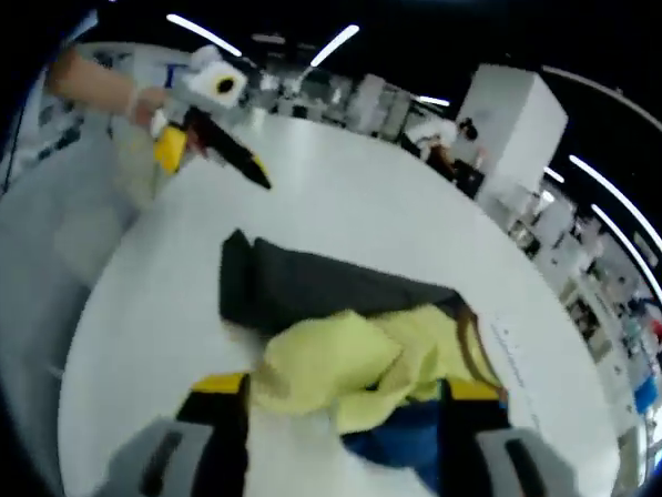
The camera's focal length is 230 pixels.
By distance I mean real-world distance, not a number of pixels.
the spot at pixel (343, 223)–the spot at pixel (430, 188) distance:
663 mm
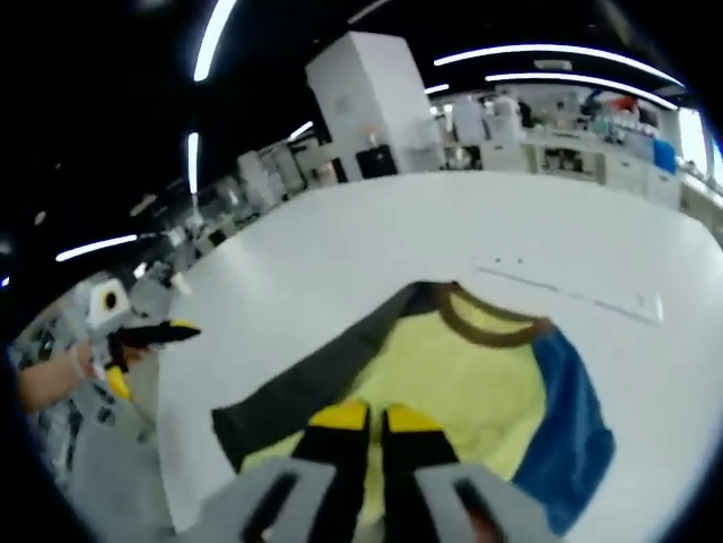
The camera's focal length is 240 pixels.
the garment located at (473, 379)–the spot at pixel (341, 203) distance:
888 mm
